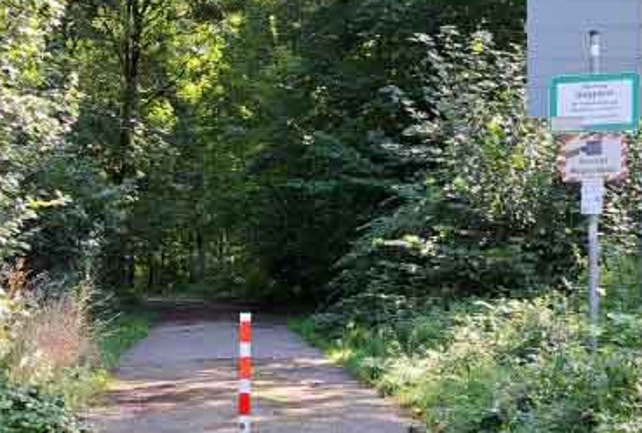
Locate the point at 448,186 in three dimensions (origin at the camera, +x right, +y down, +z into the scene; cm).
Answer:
(187, -41, 1445)

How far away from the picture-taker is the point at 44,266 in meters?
18.7

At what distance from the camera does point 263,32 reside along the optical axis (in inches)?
1156

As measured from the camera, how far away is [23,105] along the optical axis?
10235 mm

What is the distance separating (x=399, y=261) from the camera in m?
16.0

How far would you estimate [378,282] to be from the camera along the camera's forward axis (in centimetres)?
1674

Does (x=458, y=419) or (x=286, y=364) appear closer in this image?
(x=458, y=419)

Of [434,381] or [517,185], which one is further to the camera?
[517,185]

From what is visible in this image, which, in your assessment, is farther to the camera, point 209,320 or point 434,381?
point 209,320

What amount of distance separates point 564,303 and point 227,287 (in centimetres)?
3700

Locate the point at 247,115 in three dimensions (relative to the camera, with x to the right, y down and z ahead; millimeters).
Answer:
(-2438, -3236, 31243)

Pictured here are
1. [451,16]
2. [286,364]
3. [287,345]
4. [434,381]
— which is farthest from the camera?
[451,16]

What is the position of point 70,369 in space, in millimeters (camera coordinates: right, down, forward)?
(-2979, 1811, 10817)

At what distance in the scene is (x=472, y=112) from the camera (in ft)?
48.4

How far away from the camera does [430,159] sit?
15.9m

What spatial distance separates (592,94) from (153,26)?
2657 centimetres

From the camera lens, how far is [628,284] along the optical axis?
10.5 metres

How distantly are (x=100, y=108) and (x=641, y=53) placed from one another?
19150 millimetres

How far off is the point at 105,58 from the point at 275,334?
554 inches

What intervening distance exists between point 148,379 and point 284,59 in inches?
641

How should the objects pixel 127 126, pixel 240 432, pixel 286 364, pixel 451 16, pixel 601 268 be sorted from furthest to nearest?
pixel 127 126 > pixel 451 16 > pixel 286 364 > pixel 601 268 > pixel 240 432

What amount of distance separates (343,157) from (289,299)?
1227 cm

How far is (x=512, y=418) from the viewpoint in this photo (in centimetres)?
752
